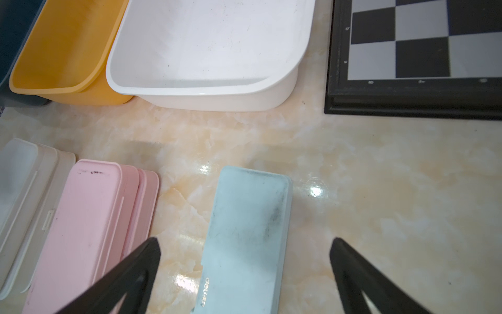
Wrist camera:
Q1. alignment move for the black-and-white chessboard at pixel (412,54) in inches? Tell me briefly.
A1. 5.6in right and 3.5in up.

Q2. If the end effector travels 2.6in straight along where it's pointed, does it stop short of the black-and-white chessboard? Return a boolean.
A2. True

